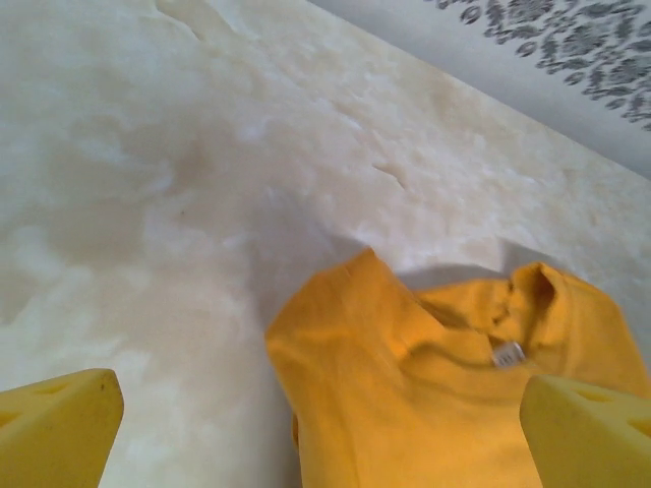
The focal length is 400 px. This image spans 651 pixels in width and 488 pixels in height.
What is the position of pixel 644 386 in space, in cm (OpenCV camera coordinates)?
(20.2, 8.7, 24.6)

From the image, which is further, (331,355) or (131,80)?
(131,80)

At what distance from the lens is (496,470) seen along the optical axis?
0.183 m

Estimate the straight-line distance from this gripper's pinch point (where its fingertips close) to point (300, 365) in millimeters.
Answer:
69

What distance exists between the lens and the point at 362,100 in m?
0.275

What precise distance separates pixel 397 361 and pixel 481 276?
134mm

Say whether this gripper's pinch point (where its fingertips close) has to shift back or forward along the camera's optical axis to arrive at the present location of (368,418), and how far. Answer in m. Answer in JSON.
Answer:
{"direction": "forward", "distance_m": 0.059}

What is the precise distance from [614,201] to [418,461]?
0.369m

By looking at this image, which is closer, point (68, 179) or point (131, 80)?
point (68, 179)

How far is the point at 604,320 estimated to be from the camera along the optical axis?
10.12 inches

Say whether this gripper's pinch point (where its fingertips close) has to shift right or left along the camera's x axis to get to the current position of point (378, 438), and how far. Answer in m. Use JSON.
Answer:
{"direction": "right", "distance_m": 0.022}

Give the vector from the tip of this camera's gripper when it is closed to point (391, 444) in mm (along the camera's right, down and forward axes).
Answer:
(27, 42, 59)

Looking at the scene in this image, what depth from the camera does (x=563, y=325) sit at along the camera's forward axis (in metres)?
0.252

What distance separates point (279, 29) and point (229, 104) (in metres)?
0.072

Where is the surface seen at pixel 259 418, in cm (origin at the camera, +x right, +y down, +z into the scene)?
(-2.8, 8.0, 18.7)

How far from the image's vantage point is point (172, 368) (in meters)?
0.177

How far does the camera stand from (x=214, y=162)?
213mm

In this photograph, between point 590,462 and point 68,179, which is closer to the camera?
point 590,462

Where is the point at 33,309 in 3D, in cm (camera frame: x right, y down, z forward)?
(-11.5, 2.5, 16.0)

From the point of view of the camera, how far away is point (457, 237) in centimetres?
27.9

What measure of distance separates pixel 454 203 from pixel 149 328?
21.6 cm

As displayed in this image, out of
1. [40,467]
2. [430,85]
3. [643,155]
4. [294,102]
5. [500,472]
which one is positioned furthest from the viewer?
[643,155]

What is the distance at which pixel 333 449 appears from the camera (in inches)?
5.69

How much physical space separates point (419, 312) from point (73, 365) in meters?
0.152

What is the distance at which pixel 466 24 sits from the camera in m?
0.298

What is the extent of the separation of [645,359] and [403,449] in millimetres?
309

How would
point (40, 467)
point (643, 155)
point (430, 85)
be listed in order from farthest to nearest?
point (643, 155)
point (430, 85)
point (40, 467)
